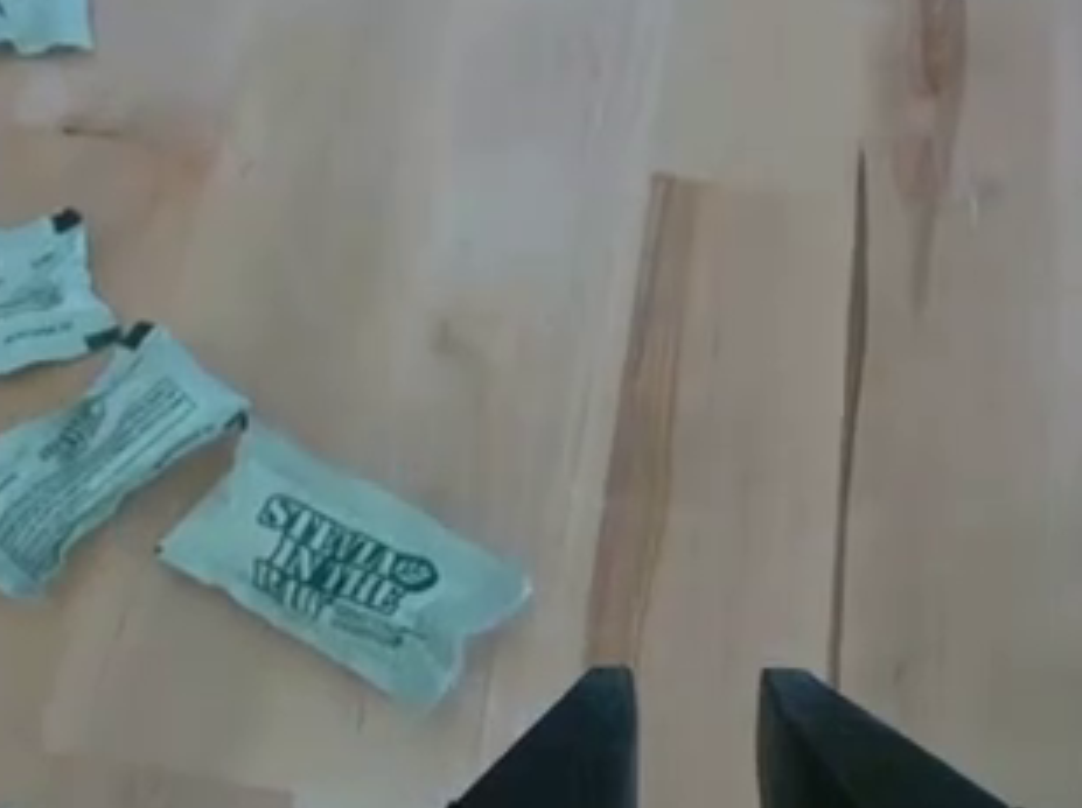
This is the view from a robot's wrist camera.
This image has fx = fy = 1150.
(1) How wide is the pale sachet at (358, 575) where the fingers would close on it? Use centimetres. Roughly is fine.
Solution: 3 centimetres.
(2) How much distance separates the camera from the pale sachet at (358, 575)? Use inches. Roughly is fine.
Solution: 8 inches.
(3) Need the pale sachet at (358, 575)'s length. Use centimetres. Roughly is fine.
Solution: 5 centimetres.
